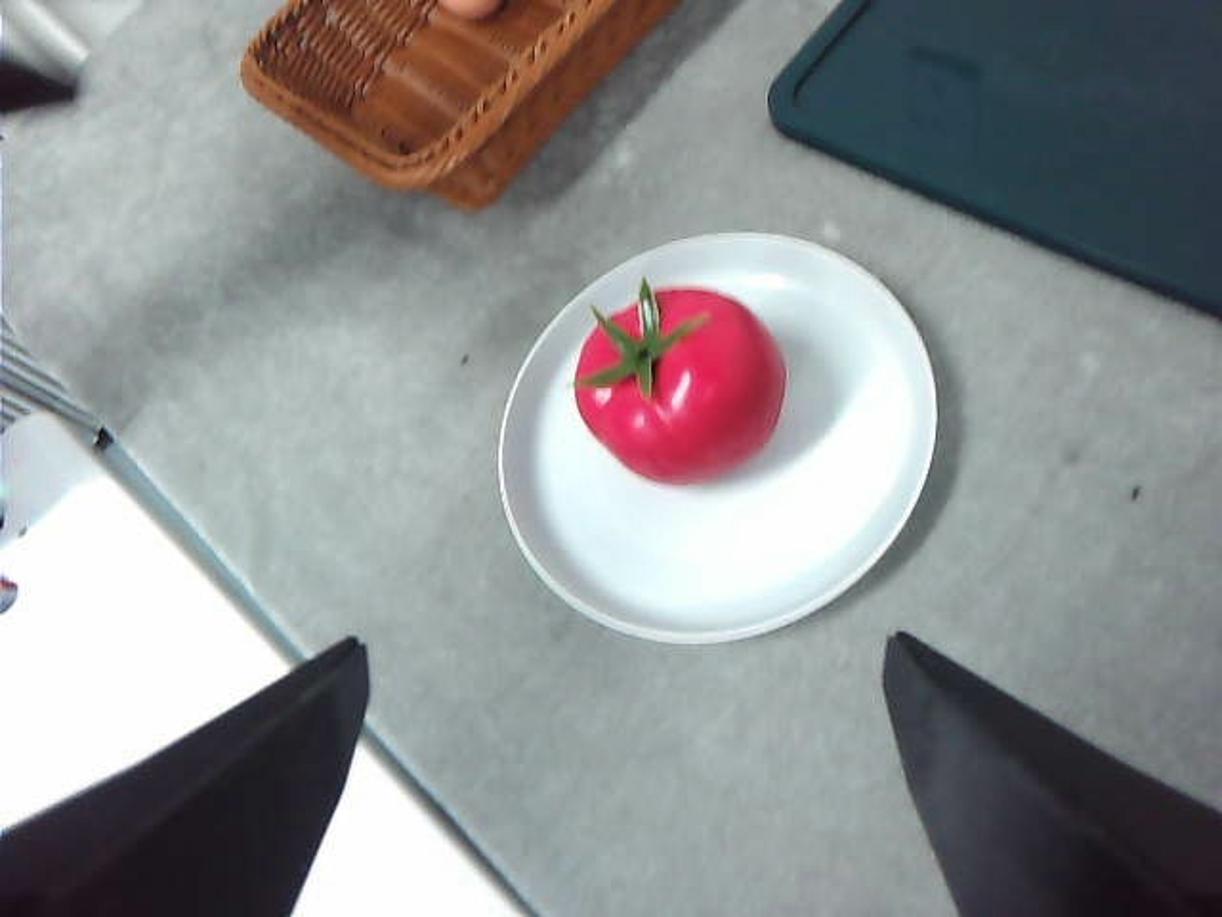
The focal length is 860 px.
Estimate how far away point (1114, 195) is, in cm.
35.7
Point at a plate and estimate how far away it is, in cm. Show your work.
Pixel: (802, 518)
Edges: (499, 439), (934, 439)
Apparent size = 934 - 499 = 435 px
Physical size ~ 18.4 cm
Depth = focal length * physical size / apparent size = 860 * 18.4 / 435 = 36.4 cm
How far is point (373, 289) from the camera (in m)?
0.47
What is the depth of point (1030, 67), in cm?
39.5
